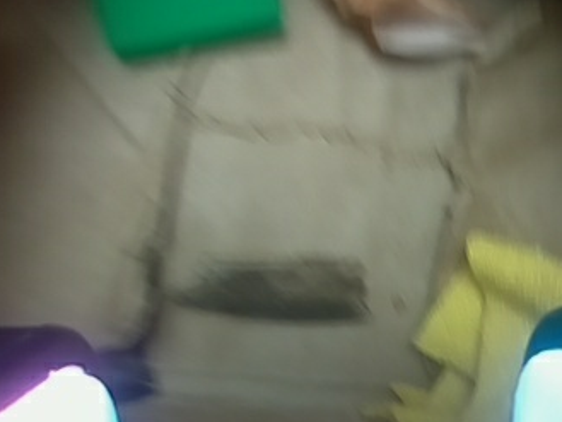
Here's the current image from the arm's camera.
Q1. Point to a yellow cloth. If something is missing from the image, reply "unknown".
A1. (x=496, y=330)

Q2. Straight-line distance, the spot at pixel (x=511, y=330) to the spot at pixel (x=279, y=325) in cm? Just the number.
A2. 8.0

